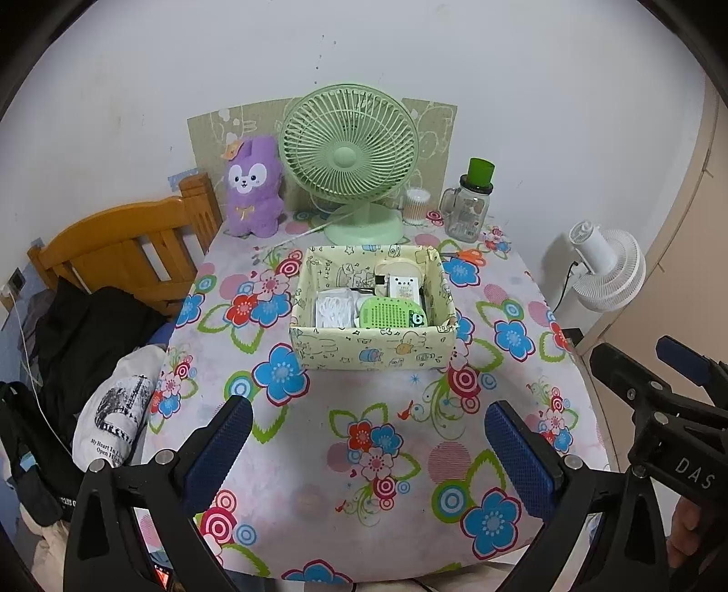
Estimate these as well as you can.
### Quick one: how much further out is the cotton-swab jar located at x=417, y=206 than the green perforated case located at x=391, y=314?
20.7cm.

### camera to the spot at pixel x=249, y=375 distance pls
Roughly 37.2cm.

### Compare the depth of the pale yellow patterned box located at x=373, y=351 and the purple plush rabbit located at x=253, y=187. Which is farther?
The purple plush rabbit is further.

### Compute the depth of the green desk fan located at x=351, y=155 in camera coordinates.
I'd estimate 35.3cm.

